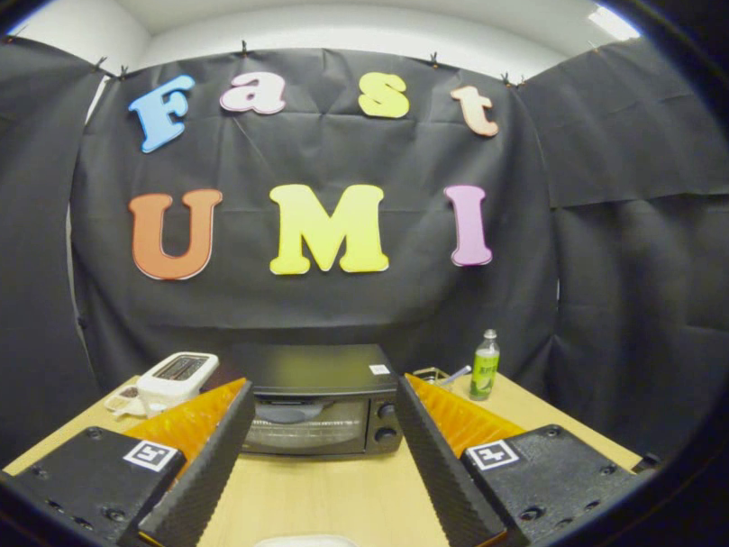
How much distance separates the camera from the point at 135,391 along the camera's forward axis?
53.0cm

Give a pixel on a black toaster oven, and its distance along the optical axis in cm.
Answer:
(319, 404), 38.8 cm

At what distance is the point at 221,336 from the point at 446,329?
67.6 centimetres

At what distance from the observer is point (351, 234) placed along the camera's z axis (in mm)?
852

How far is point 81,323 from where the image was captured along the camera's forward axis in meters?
0.63

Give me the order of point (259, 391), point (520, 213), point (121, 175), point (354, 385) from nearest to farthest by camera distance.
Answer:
point (259, 391) → point (354, 385) → point (121, 175) → point (520, 213)

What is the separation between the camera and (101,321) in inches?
25.78

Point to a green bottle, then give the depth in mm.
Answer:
(485, 366), 609 mm

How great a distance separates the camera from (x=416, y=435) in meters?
0.10

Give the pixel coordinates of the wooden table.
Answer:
(319,498)

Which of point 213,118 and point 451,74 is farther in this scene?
point 451,74

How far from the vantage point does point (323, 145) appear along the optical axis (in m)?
0.85

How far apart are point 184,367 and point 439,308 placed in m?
0.72

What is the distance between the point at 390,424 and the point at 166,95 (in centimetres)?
133.2

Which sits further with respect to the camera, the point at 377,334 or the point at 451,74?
the point at 451,74

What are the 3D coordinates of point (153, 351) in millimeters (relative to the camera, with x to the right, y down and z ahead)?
(-624, 274, 689)

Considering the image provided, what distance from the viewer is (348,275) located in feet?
2.74

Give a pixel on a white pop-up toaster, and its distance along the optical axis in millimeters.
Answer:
(178, 376), 440 millimeters

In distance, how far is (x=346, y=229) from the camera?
85.1 centimetres

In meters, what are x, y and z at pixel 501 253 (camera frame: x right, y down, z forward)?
(0.477, -0.078, 0.944)

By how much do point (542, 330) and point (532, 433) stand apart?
3.598ft
